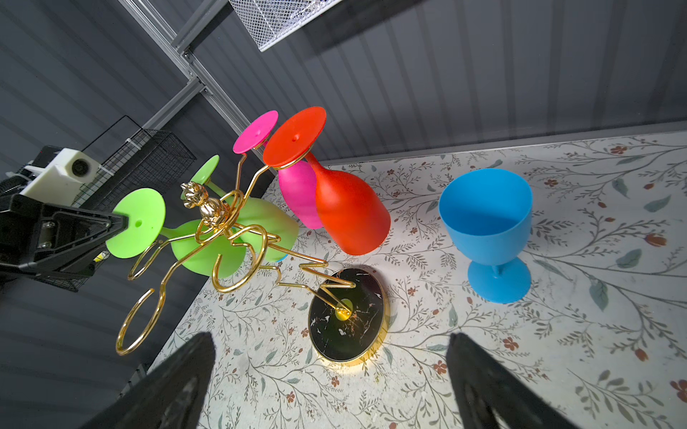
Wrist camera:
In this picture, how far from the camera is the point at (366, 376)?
36.4 centimeters
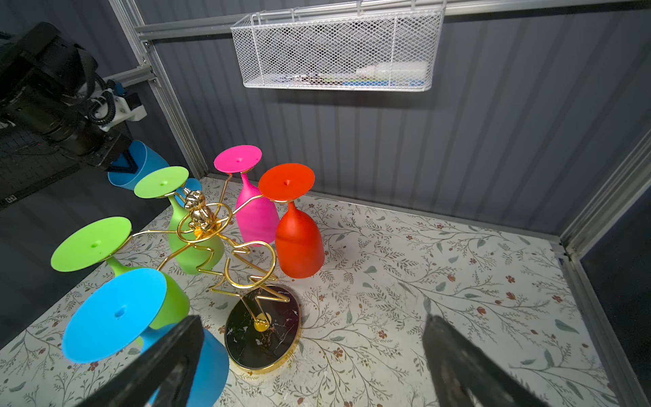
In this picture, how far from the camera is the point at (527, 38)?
39.4 centimeters
